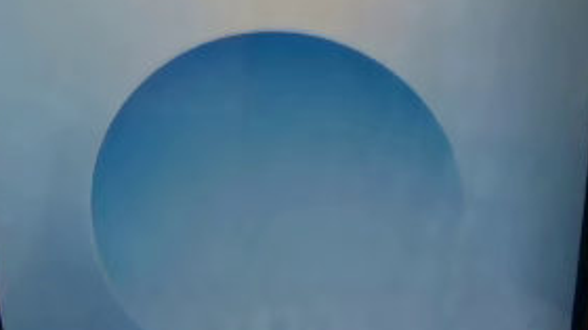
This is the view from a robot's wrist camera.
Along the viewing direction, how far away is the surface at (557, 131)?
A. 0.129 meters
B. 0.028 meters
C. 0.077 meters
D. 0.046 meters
C
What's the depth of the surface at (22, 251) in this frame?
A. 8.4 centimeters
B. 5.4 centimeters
A
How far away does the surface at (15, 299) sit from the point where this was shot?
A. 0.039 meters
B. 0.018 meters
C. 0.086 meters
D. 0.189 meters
C
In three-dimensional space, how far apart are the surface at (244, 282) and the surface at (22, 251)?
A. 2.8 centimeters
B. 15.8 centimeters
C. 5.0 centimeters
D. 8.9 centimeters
A
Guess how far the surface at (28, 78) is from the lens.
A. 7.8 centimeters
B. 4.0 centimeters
A
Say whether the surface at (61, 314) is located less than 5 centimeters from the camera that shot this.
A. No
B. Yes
A
